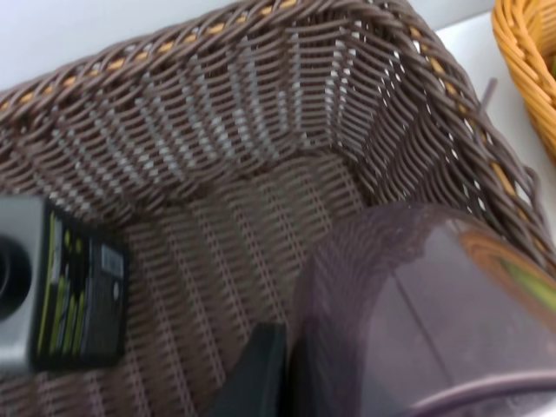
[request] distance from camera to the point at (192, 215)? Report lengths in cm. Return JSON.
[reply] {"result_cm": 29.9}
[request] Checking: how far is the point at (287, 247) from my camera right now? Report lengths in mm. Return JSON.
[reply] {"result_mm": 289}
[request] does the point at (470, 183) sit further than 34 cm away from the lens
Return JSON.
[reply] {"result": false}
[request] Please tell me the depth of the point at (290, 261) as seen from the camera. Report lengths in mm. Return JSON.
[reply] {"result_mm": 287}
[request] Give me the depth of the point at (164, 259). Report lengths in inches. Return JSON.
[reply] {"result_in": 11.5}
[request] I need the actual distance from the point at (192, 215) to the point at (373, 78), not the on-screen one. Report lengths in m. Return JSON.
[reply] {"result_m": 0.124}
